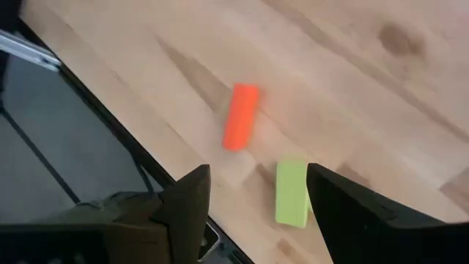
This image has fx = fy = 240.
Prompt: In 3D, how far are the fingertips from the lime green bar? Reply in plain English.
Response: From the end effector fingertips to the lime green bar it is 12.3 centimetres.

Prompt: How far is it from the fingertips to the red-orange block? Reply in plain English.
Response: Right now, the red-orange block is 11.2 centimetres from the gripper tips.

